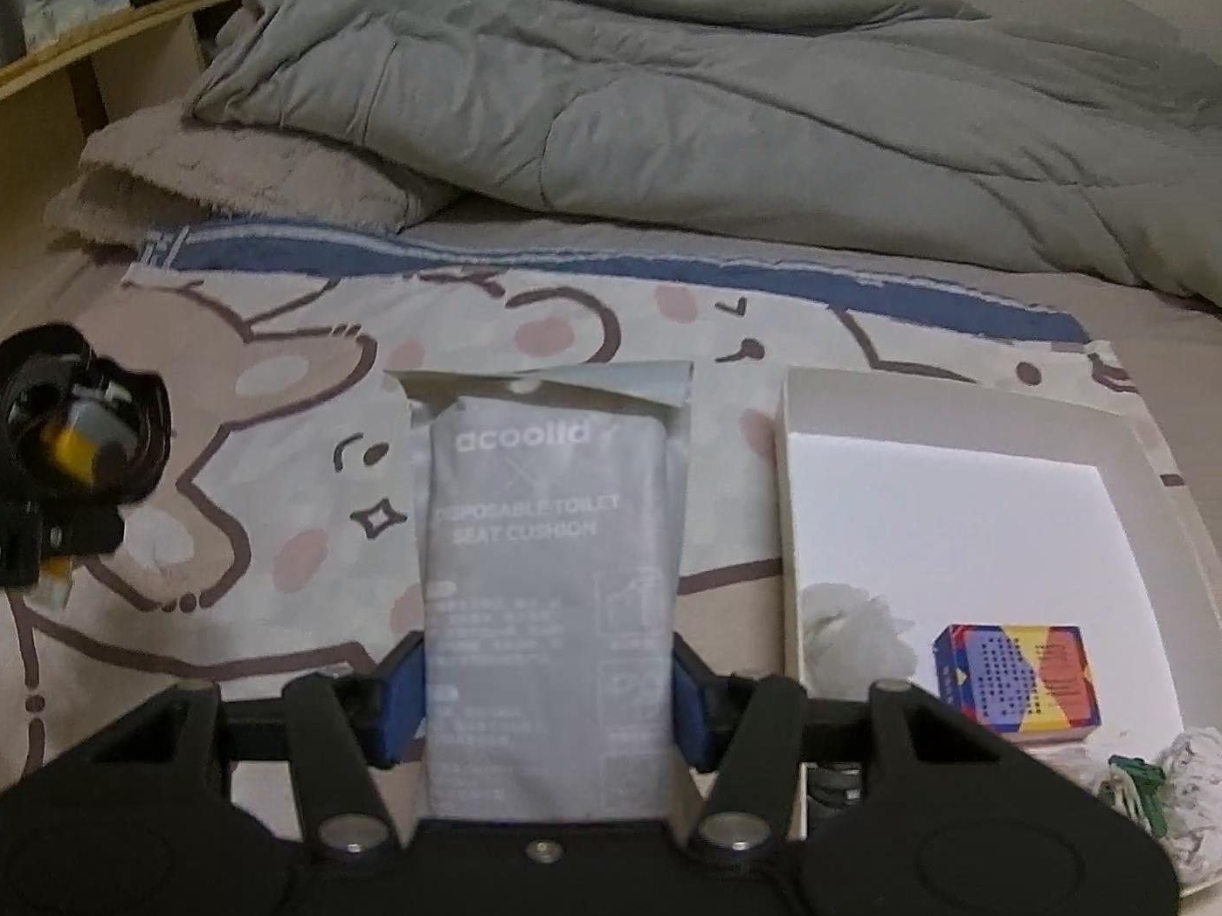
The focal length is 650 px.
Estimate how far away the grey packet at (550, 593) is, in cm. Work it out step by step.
Physical size ≈ 4.9 cm
Edges: (425, 599), (674, 589)
Size in pixels = sqrt((674 - 425)^2 + (599 - 589)^2) = 249 px
Depth = focal length * physical size / size in pixels = 650 * 4.9 / 249 = 12.8 cm
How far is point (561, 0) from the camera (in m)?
0.683
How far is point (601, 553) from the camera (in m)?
0.124
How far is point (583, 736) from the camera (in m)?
0.116
